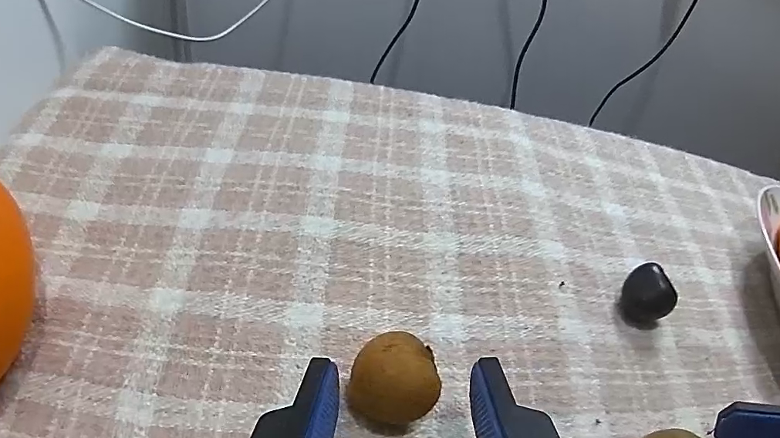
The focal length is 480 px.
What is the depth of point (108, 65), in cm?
21.8
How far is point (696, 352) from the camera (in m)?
0.175
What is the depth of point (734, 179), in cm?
29.7
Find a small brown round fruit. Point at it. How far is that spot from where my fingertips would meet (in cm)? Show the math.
Where the fingertips would meet: pixel (404, 374), depth ≈ 13.1 cm
Small brown round fruit: pixel (395, 382), depth ≈ 12.1 cm
Ahead = object depth − fingertip depth = 12.1 − 13.1 = -1.0 cm
Right of the fingertips ≈ -0.2 cm
Down from the fingertips ≈ 0.0 cm
Total distance = √(ahead² + right² + down²) = √((-1.0)² + (-0.2)² + 0.0²) = 1.0 cm
